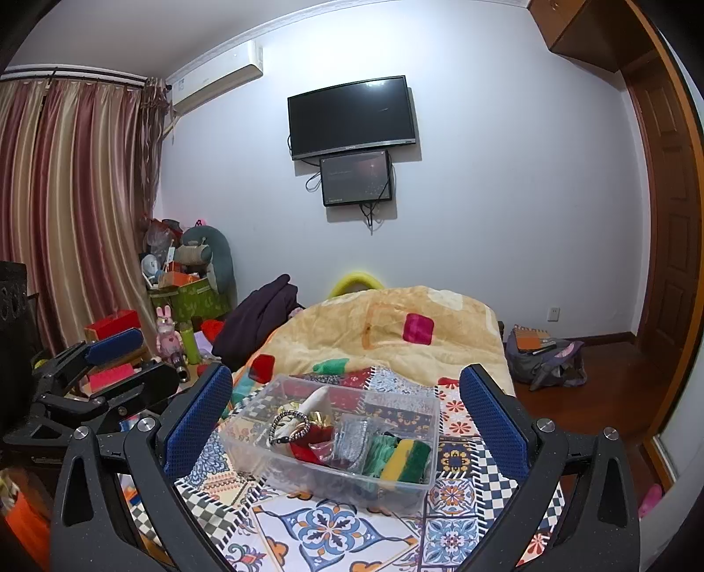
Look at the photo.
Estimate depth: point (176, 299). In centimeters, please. ~148.7 centimetres.
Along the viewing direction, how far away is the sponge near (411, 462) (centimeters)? ~24.5 centimetres.
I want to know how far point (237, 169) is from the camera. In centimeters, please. ~164.2 centimetres.
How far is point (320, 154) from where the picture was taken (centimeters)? ~141.3 centimetres.
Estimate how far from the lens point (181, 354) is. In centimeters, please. ~107.3 centimetres.
